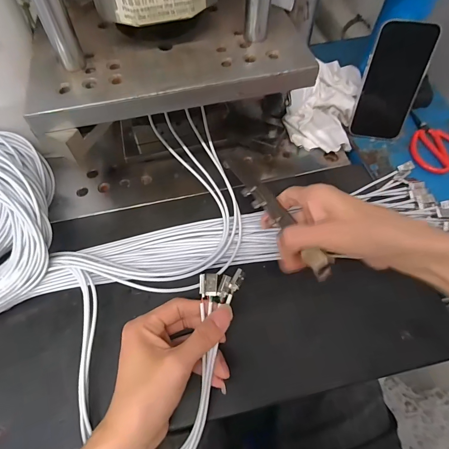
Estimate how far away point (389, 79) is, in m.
0.42
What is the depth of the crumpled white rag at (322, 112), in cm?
47.2
